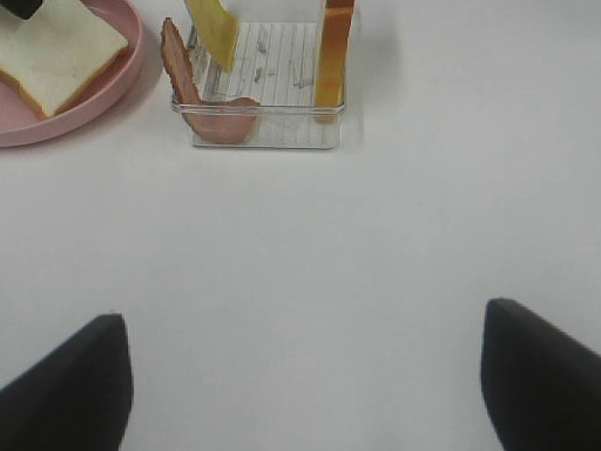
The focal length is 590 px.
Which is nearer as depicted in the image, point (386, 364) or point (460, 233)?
point (386, 364)

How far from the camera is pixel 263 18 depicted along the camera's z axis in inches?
22.39

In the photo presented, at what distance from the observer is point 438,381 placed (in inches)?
13.89

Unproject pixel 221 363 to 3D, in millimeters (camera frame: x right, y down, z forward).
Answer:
(-48, 84, 362)

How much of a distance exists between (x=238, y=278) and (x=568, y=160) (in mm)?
268

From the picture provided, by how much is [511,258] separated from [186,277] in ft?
0.72

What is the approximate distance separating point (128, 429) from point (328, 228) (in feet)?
0.59

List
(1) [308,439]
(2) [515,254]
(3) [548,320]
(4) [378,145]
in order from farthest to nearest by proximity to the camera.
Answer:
(4) [378,145] > (2) [515,254] > (3) [548,320] > (1) [308,439]

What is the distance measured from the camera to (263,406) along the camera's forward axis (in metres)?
0.35

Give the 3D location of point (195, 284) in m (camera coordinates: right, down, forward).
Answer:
(-0.070, 0.040, 0.395)

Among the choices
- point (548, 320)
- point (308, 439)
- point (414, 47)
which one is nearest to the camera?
point (308, 439)

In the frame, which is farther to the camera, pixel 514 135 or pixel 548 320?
pixel 514 135

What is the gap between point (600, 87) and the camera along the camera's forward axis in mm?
503

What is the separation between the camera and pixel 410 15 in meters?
0.57

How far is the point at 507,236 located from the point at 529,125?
11.8 cm

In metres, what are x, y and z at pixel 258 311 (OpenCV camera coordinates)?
(-0.027, 0.056, 0.382)

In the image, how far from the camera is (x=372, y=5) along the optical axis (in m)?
0.58

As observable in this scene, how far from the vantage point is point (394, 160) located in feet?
1.50

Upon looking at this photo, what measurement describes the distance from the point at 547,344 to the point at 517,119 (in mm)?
422

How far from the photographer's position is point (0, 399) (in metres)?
0.09

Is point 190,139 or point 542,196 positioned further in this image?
point 190,139

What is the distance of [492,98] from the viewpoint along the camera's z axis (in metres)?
0.50

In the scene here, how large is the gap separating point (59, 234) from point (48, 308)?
0.197 ft
